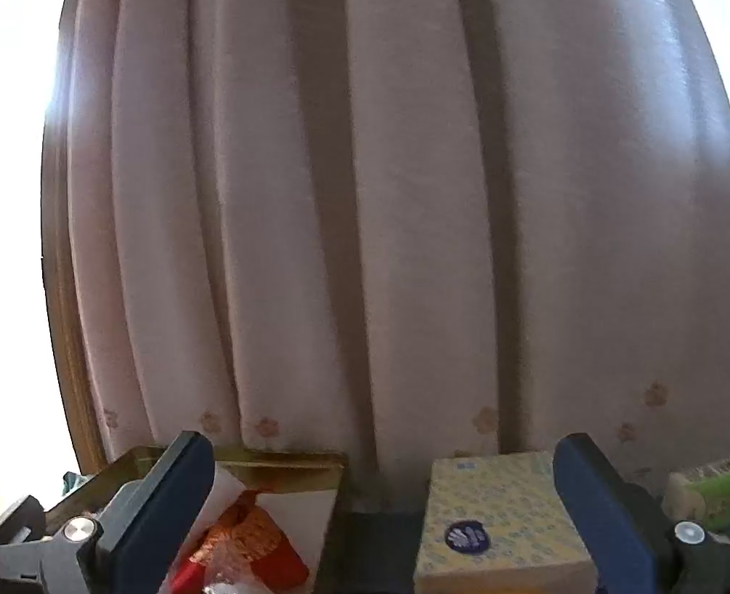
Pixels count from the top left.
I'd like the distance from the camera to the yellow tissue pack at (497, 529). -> 20.0 cm
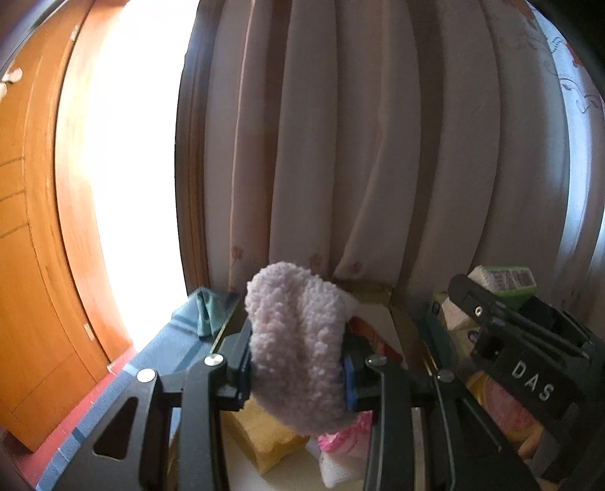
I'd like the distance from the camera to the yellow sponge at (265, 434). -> 10.9 cm
